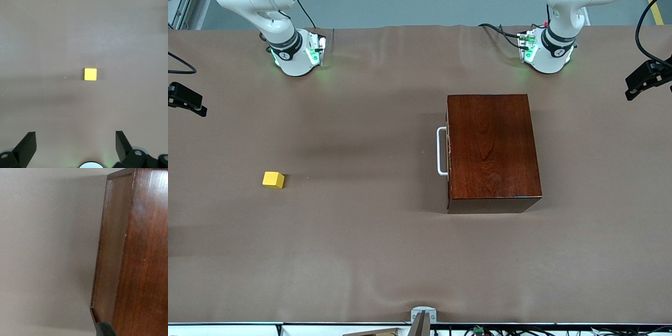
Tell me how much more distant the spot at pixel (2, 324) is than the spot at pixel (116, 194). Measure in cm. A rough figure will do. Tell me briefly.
Roughly 15 cm.

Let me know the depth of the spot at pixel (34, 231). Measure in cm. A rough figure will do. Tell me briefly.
Somewhere near 63 cm.

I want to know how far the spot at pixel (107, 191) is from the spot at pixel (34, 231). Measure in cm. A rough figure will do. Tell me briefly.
The distance is about 20 cm.

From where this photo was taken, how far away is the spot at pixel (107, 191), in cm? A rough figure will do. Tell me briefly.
61 cm, roughly.

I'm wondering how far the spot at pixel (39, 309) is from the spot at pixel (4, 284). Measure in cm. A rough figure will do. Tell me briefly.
It comes to 12 cm.

